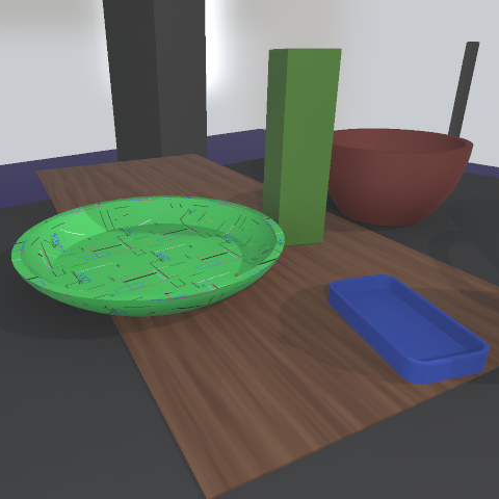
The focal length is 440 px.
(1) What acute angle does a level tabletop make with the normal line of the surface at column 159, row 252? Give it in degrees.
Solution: about 90°
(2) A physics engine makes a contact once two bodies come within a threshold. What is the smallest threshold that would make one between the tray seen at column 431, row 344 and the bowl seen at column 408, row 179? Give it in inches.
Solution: about 3.6 inches
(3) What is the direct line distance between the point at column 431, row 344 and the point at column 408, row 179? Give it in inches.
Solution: about 5.6 inches
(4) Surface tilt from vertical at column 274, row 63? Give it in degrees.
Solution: about 0°
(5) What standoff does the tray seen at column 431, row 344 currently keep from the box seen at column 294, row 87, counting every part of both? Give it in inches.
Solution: about 2.7 inches
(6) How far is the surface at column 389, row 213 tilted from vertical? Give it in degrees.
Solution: about 31°
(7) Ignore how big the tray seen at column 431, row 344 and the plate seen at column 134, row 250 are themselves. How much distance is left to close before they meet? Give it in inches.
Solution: about 1.2 inches
